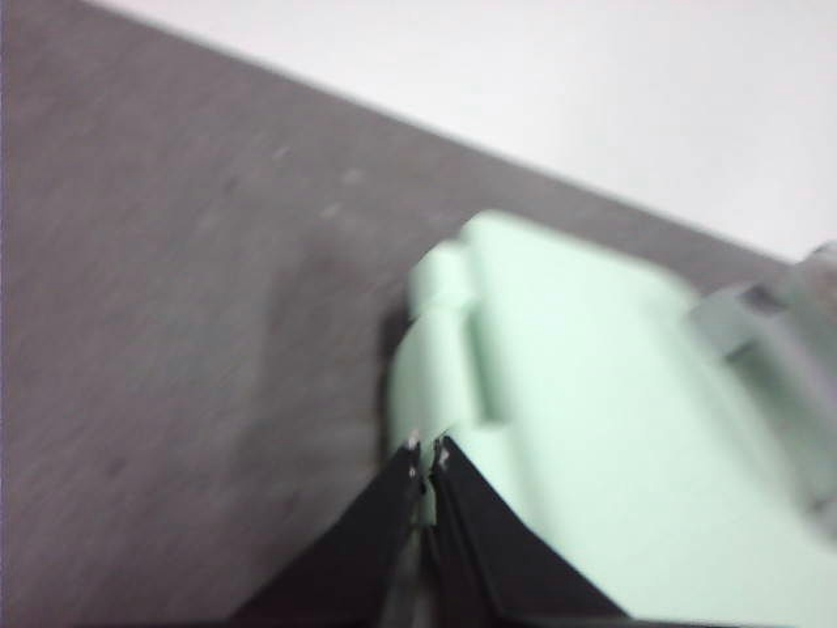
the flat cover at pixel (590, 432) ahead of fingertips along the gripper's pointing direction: 10 cm
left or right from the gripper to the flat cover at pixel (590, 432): Right
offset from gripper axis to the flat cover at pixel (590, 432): Right by 6 cm, down by 6 cm
